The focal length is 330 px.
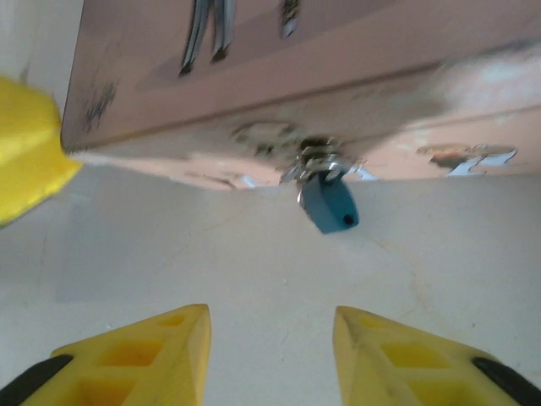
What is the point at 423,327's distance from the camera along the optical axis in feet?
0.413

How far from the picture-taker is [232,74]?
0.087 meters

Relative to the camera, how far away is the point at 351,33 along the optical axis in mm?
67

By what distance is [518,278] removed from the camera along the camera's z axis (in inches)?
4.35

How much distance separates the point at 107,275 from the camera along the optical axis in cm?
27.7

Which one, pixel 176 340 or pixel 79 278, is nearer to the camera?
pixel 176 340

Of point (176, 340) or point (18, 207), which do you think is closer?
point (176, 340)

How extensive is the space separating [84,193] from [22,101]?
0.751 feet

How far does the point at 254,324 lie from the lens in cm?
17.5

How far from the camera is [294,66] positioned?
2.94 inches

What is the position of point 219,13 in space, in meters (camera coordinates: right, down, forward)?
(-0.014, -0.054, 0.094)

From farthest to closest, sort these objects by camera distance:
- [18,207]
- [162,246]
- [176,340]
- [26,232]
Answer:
1. [26,232]
2. [162,246]
3. [18,207]
4. [176,340]

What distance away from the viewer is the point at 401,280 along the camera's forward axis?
133mm

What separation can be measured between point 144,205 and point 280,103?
209 millimetres

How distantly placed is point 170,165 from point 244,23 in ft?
0.252

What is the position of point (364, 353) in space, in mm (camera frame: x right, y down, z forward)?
(20, 32, 69)

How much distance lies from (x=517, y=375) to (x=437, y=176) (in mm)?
84

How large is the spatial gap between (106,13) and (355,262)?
0.506ft

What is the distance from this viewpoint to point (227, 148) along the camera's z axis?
11.5 cm

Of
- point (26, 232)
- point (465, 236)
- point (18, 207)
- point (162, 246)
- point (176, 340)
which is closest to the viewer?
point (176, 340)

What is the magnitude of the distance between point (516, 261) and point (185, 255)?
176mm

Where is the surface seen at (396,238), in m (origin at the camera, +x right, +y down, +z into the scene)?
(0.053, 0.015, 0.137)

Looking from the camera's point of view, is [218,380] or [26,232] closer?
[218,380]
